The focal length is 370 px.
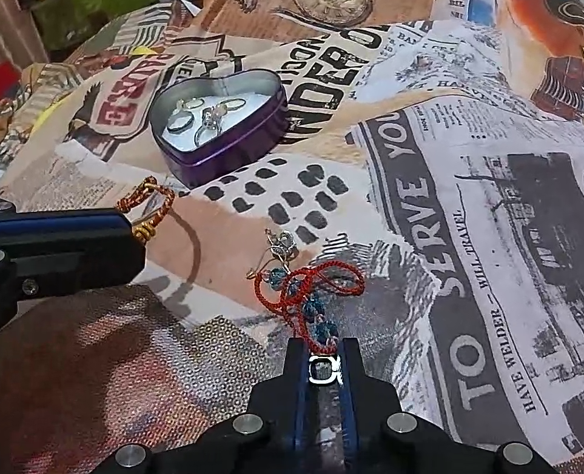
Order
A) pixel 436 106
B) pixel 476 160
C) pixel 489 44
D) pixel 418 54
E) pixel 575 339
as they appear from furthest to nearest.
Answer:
pixel 489 44, pixel 418 54, pixel 436 106, pixel 476 160, pixel 575 339

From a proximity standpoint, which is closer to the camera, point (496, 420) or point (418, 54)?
point (496, 420)

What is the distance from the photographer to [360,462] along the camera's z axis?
0.213 feet

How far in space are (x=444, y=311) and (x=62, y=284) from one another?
0.422 ft

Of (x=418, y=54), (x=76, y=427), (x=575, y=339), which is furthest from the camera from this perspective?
(x=418, y=54)

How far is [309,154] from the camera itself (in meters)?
0.190

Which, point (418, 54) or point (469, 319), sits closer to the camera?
point (469, 319)

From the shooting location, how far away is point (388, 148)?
0.185m

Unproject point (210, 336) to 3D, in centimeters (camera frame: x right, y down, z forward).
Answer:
(-2.9, 3.5, 12.9)

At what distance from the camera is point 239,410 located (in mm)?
106

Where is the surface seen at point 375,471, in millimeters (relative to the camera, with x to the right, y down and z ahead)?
(16, 46, 62)

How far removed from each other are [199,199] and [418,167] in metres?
0.110

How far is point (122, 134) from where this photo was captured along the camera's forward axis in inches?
12.18

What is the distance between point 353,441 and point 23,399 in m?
0.122

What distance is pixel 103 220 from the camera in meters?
0.112

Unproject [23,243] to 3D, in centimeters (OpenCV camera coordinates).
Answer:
(-7.5, 0.1, 8.5)

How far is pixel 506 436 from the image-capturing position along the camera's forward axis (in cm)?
9.4

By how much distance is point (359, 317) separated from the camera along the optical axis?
0.425 ft

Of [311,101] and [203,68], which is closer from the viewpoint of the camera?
[311,101]

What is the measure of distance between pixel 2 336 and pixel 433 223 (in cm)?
20.7

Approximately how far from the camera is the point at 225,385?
11.4cm

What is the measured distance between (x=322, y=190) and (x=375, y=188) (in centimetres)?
2.5
